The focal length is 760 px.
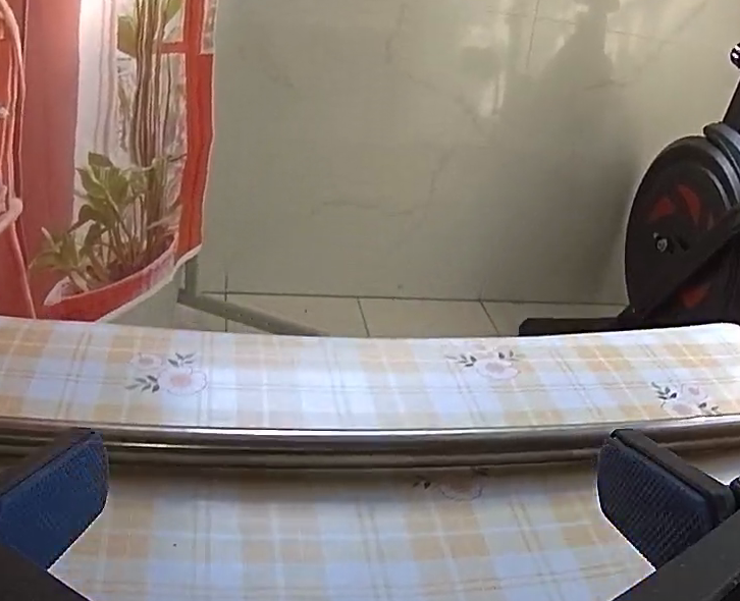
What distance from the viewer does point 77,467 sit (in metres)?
0.122

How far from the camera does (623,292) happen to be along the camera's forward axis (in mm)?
1862

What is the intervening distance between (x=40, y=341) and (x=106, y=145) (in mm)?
558

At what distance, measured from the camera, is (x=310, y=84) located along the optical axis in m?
1.486

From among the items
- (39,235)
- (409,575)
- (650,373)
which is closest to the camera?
(409,575)

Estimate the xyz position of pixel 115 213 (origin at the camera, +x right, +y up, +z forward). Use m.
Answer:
(-0.400, 0.134, 1.150)

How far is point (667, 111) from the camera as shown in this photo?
1.677 meters

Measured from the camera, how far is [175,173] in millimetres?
1280

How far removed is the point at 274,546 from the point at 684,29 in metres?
1.602

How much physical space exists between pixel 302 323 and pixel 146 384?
3.430ft

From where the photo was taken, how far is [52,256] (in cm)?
103.6

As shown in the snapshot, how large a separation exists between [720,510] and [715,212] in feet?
4.601

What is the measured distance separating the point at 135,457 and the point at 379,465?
16.5 centimetres

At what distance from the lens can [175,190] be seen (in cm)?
129.6

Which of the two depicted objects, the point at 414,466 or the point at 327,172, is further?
the point at 327,172

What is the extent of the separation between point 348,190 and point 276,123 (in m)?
0.215

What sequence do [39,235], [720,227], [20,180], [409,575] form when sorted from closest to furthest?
[409,575] < [20,180] < [39,235] < [720,227]

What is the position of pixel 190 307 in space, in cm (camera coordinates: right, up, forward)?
(-35.4, -1.5, 147.7)

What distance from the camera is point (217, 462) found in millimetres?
492

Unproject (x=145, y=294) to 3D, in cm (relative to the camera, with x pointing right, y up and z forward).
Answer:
(-38.2, 0.7, 126.3)

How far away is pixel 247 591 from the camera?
414 mm

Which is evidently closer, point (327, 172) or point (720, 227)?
point (720, 227)
